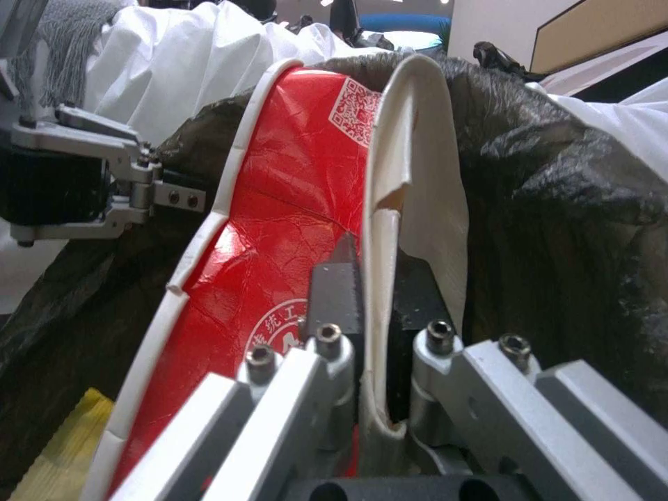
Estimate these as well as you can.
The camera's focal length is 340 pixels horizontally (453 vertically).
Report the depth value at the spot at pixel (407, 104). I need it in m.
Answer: 0.124 m
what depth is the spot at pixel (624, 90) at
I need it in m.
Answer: 0.501 m
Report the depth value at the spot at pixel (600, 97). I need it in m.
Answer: 0.516 m
